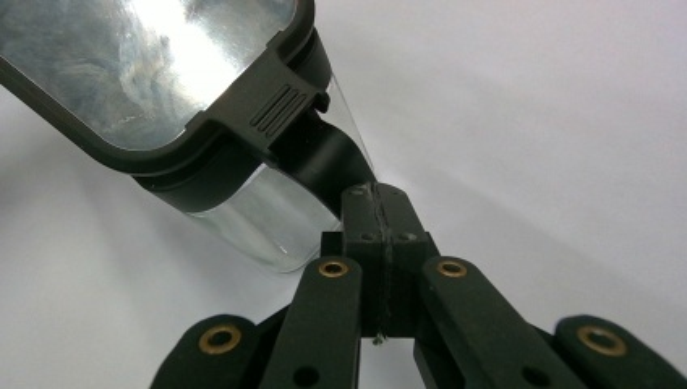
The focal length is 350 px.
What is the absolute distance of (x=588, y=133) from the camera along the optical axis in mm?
151

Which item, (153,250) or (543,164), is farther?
(153,250)

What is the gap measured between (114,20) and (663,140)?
0.203m

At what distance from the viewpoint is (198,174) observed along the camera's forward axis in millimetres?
95

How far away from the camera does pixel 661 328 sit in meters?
0.111

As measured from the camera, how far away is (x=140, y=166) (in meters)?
0.093

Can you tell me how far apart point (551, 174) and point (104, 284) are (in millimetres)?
234

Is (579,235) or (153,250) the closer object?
(579,235)

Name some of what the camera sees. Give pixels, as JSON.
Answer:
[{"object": "lid", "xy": [146, 65]}]

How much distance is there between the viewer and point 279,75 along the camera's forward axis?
0.311ft

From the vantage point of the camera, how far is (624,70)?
161 mm

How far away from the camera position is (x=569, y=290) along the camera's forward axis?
0.124m

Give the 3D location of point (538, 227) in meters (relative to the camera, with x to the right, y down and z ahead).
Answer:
(0.077, 0.013, 0.138)

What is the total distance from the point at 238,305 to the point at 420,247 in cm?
11.7

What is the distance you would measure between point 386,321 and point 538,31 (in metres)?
0.187

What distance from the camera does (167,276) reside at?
0.605 ft

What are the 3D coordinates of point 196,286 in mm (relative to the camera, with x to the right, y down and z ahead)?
(-73, 46, 176)

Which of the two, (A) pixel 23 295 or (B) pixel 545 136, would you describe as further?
(A) pixel 23 295
